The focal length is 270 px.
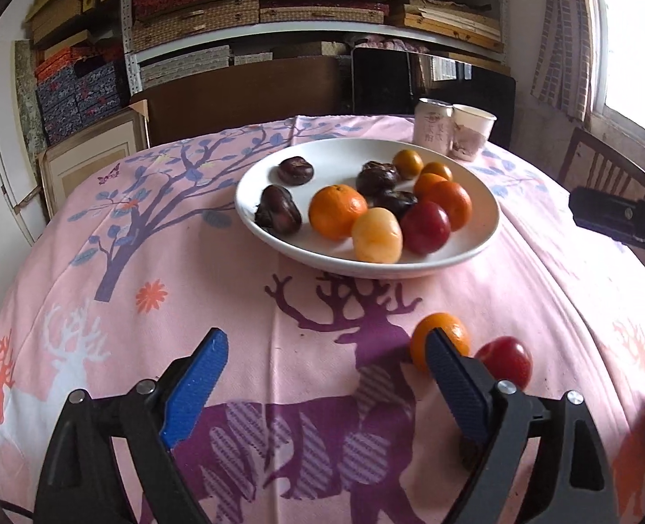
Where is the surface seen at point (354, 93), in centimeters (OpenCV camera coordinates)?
(12.7, -67.7, 94.3)

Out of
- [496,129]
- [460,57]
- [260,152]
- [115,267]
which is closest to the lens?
[115,267]

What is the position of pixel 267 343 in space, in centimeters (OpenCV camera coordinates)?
(-3.4, 5.1, 16.2)

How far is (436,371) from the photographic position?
0.10 m

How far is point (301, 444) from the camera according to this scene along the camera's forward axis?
0.385 feet

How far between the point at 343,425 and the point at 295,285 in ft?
0.34

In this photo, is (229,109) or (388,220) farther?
(229,109)

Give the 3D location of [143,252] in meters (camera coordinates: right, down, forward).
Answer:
(-0.177, -0.009, 0.228)

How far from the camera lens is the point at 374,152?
1.108ft

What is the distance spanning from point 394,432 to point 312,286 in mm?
114

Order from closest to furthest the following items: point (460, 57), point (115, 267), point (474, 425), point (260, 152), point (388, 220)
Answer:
point (474, 425) → point (388, 220) → point (115, 267) → point (260, 152) → point (460, 57)

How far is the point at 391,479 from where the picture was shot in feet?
0.33

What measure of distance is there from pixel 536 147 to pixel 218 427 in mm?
1724

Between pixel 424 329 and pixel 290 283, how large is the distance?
0.331 ft

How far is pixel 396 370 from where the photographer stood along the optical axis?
0.483 feet

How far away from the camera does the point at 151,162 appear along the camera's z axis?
40.3 cm

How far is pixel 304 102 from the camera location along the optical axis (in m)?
0.99

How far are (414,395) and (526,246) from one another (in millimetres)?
204

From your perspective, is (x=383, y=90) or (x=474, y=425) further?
(x=383, y=90)

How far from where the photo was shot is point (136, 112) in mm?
775

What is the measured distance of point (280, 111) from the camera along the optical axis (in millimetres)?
992

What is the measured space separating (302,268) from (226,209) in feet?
0.42

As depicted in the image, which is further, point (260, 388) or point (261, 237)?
point (261, 237)
